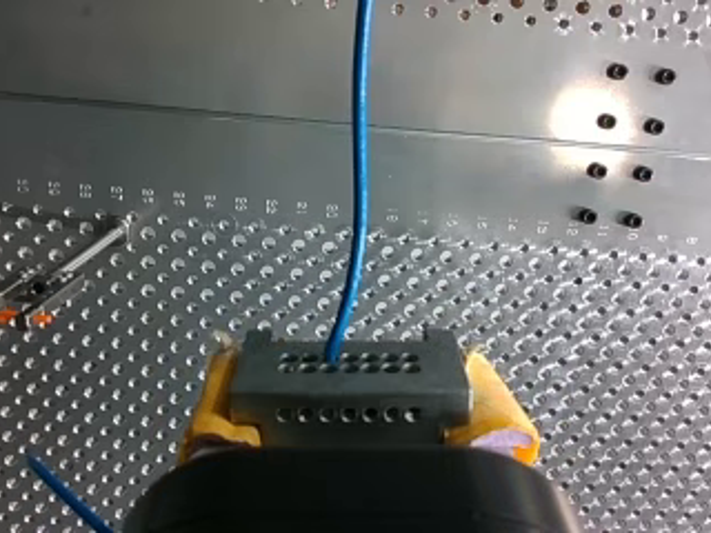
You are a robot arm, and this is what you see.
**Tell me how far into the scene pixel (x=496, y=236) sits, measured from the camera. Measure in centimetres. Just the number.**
44.8

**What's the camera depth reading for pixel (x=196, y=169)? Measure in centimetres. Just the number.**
42.9

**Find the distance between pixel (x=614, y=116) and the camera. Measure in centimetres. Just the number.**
42.8

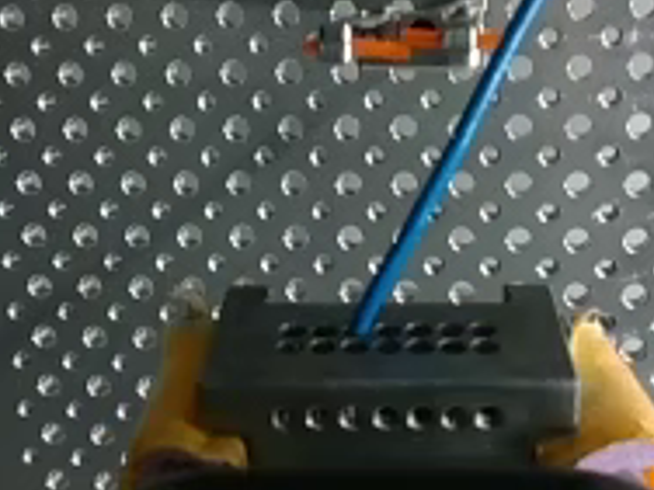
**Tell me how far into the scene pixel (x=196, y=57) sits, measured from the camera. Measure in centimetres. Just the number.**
36.8

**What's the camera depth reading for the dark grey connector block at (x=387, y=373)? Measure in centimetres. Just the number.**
11.6

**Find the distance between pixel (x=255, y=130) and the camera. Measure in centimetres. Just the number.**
37.1

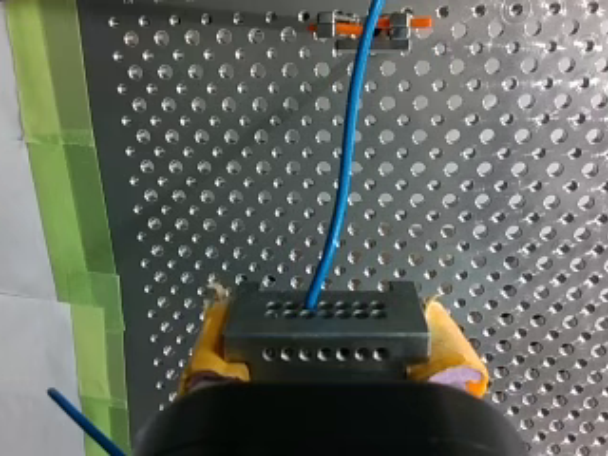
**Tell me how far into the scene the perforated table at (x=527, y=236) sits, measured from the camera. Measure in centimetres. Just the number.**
35.7

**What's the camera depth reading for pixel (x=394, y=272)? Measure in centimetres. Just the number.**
38.0

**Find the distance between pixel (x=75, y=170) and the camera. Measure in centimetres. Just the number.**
39.8

